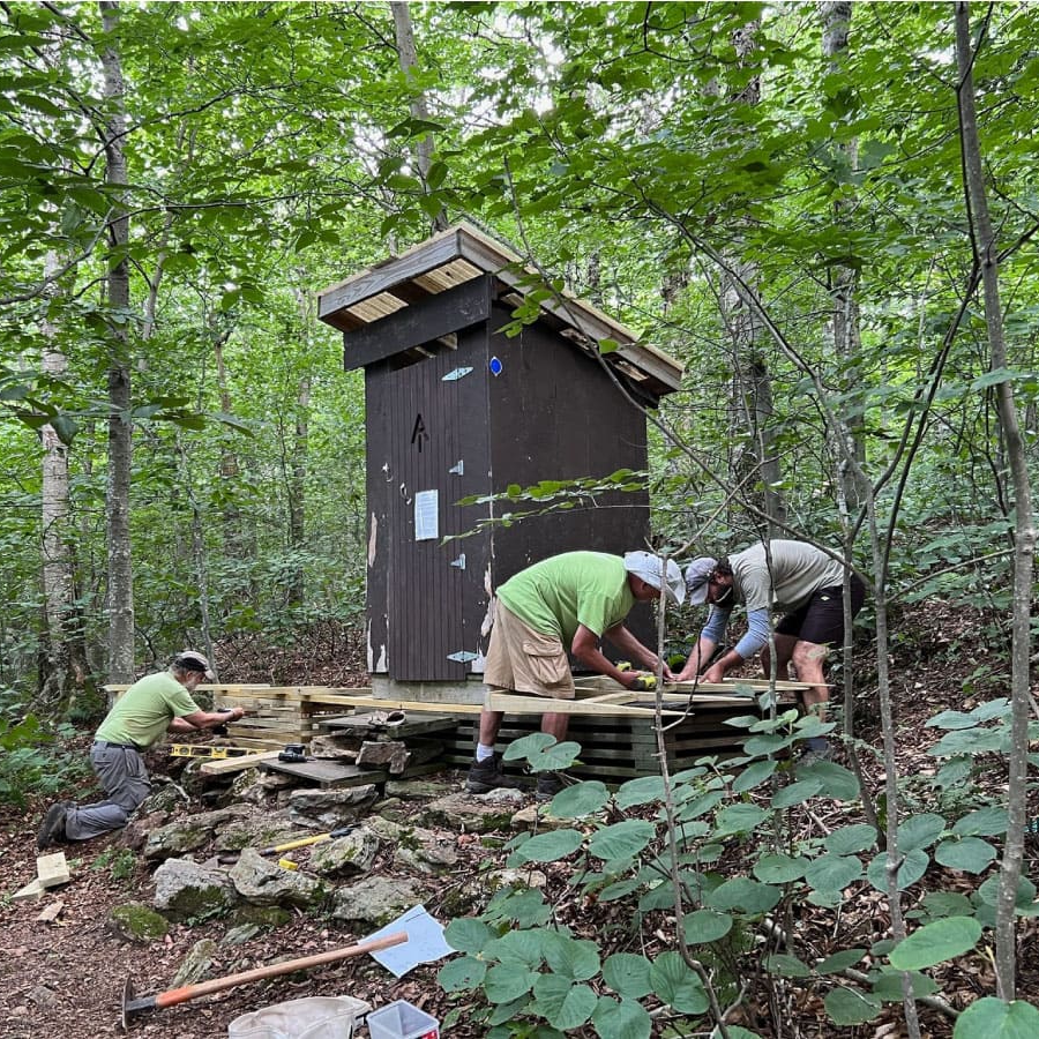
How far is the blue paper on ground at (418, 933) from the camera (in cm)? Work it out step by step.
Endpoints: (379, 964), (441, 924)
Physical size: about 30.5 cm
Size in the image = sqrt((441 - 379)^2 + (964 - 924)^2) = 74 px
Focal length: about 830 px
Distance = focal length * physical size / size in the image = 830 * 30.5 / 74 = 342.1 cm
